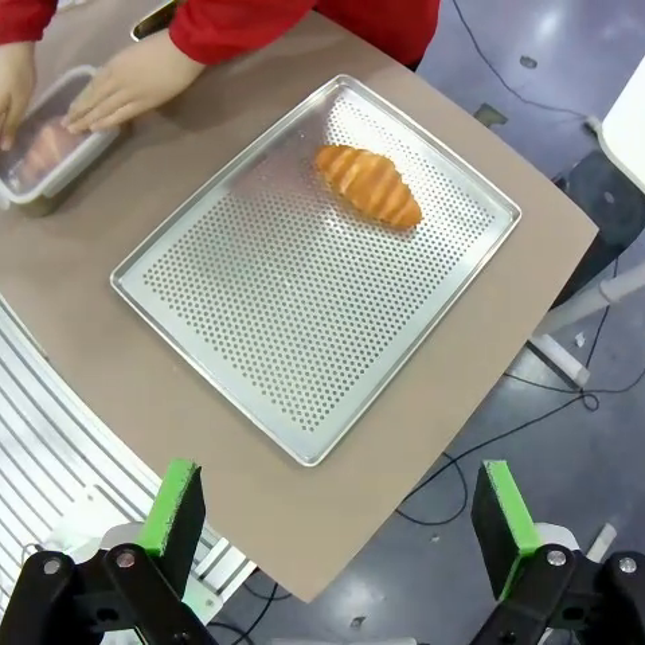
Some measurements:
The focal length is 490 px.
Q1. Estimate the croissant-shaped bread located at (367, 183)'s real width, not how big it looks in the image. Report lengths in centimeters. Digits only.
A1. 7.0

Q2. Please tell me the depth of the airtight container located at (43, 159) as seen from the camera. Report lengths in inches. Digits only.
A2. 19.7

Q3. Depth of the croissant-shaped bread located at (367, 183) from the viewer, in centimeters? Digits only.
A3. 52.4

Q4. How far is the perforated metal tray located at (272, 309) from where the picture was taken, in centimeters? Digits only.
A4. 52.4

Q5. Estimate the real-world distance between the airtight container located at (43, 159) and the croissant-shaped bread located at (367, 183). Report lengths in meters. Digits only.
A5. 0.403

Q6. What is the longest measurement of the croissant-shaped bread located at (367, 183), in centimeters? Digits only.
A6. 14.2

